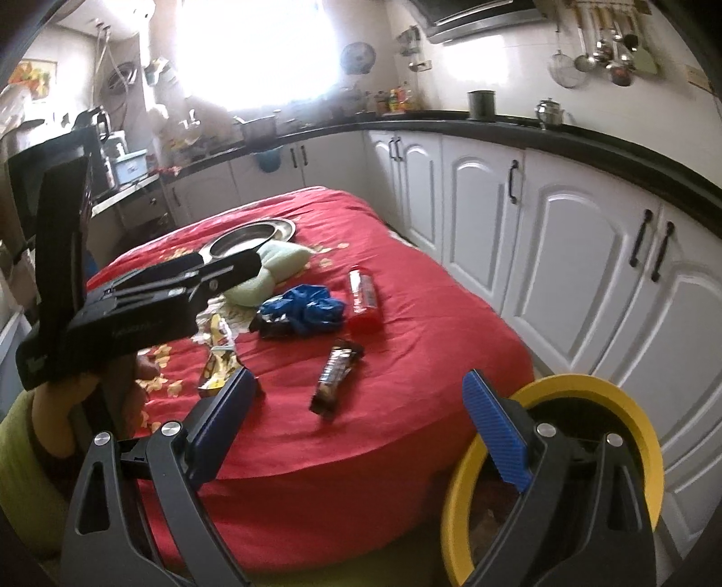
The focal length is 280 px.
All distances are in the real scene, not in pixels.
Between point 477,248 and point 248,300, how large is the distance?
85.5cm

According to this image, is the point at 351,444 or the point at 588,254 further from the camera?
the point at 588,254

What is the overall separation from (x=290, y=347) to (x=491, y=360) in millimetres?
201

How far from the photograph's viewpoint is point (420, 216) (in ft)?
4.206

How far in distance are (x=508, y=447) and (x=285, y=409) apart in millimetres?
190

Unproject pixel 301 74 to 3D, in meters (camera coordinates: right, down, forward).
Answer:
(-0.447, -1.735, 1.605)

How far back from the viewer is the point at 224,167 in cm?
139.1

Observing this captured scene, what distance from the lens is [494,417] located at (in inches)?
3.31

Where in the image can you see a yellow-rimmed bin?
[641, 434]

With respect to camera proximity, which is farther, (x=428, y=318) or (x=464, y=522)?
(x=428, y=318)

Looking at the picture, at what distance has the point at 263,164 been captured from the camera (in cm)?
139.4

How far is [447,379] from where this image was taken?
22.5cm

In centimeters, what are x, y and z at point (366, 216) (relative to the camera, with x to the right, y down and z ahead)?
(1.5, -16.5, 55.0)

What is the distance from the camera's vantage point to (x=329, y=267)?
15.19 inches

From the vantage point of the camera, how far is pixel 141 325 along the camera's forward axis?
96 millimetres

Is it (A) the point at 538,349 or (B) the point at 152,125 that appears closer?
(A) the point at 538,349

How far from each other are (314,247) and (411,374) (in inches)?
10.85

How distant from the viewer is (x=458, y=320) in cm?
27.8
